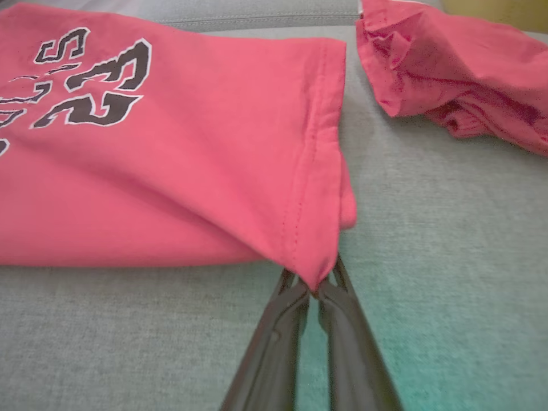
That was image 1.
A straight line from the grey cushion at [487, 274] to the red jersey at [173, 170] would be 160 millimeters long.
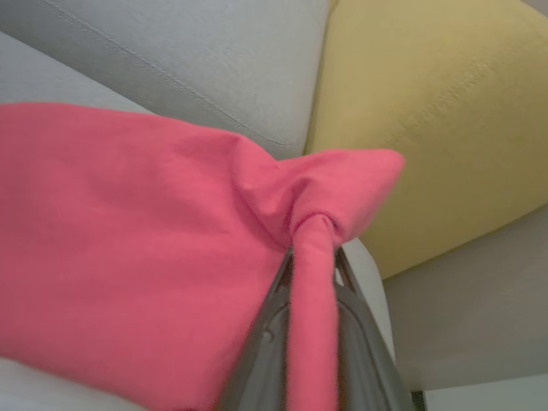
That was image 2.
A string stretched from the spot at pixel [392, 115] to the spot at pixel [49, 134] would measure 387 millimeters.
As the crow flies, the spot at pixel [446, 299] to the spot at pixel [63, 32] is 702 millimeters.
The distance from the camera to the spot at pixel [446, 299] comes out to 486 millimeters.
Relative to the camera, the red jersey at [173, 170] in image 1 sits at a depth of 152 millimeters.
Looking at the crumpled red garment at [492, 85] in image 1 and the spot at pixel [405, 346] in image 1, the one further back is the crumpled red garment at [492, 85] in image 1.
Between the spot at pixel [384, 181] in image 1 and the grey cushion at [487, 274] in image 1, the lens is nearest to the grey cushion at [487, 274] in image 1.
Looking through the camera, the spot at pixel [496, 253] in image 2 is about 442 millimeters away.
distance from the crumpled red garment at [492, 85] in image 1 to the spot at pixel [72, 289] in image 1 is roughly 229 millimeters
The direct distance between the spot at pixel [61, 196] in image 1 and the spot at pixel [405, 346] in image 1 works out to 184 millimeters.
